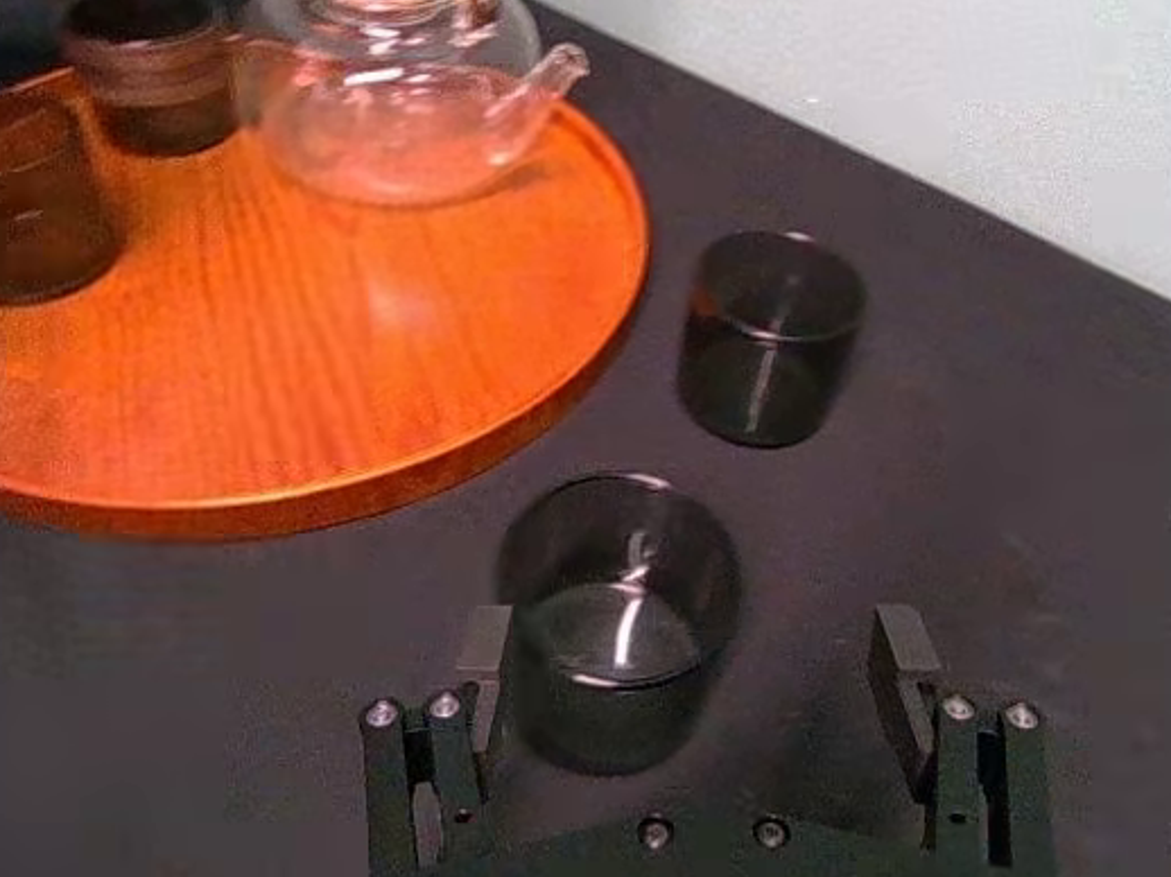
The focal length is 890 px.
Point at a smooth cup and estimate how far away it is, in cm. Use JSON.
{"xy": [620, 568], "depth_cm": 28.4}
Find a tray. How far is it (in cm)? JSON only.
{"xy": [288, 362], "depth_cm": 34.4}
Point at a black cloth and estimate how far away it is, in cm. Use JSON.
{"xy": [1122, 505], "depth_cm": 34.5}
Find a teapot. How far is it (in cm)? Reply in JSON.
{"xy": [398, 82], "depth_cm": 38.4}
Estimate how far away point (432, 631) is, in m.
0.275
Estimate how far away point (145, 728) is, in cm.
24.5
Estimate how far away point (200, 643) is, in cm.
26.4
